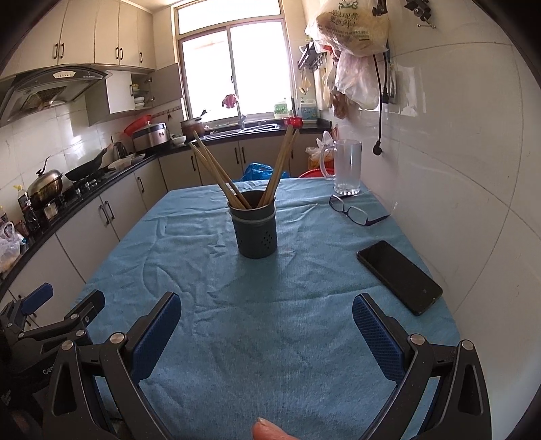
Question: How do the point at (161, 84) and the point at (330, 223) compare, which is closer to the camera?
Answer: The point at (330, 223), I think.

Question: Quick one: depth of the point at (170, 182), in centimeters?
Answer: 165.1 cm.

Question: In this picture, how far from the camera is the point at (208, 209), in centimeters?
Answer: It's roughly 56.3 cm from the lens.

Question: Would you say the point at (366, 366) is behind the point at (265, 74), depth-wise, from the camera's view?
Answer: No.

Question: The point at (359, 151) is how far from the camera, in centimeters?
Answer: 49.4 cm or so.

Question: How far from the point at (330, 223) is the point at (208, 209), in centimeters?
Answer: About 33.1 cm apart.

